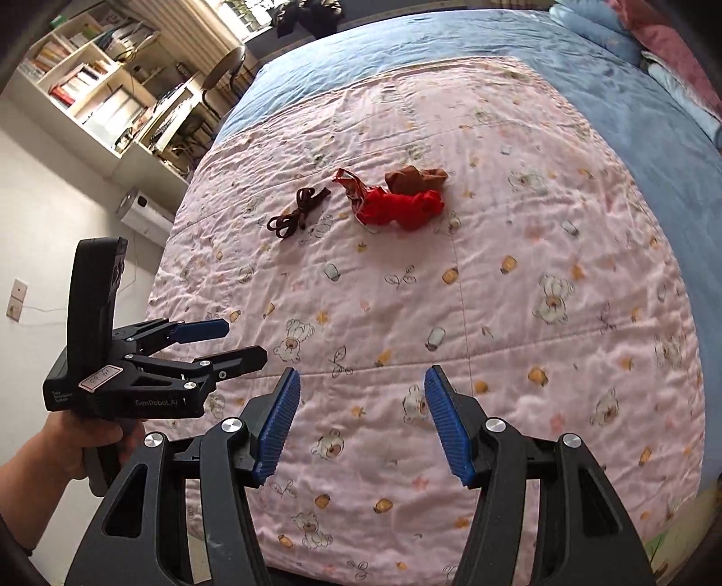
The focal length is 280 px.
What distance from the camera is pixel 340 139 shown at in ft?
1.569

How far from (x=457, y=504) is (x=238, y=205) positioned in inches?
24.60

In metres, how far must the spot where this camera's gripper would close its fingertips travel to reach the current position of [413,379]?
0.174

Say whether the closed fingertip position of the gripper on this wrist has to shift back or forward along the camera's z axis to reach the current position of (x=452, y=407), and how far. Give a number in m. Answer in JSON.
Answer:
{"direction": "back", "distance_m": 0.037}

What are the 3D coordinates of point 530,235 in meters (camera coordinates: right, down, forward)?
(0.209, -0.083, 0.284)

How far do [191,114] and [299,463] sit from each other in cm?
215.7

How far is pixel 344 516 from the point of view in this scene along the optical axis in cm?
25.2

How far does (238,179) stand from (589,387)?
74.0 cm

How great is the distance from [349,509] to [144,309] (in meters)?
1.612

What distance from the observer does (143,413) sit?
0.108 meters

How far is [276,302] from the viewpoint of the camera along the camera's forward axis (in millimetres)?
386

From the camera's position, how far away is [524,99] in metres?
0.361

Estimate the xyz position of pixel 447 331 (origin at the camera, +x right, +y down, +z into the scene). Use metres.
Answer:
(0.096, 0.032, 0.291)

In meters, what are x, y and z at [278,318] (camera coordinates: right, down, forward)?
(-0.112, 0.021, 0.374)

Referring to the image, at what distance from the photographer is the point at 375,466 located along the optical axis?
266mm

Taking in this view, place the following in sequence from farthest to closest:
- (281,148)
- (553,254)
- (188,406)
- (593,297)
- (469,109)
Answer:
(281,148) > (469,109) > (553,254) > (593,297) > (188,406)

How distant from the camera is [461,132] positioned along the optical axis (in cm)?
38.1

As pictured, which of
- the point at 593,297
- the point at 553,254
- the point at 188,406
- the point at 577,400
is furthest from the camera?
the point at 553,254

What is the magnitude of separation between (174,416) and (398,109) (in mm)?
598

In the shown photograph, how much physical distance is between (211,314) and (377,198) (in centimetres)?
33.2

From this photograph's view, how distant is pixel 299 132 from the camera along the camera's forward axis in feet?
1.784

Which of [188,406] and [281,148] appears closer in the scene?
[188,406]

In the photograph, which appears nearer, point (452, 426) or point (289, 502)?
point (452, 426)

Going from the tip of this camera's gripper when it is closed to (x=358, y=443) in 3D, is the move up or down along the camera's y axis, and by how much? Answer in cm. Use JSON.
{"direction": "down", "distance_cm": 12.1}

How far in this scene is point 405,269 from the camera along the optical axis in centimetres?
33.5

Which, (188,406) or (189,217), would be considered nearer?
(188,406)

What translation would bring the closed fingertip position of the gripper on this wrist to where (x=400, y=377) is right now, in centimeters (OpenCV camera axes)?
(4.3, 4.5, 16.4)
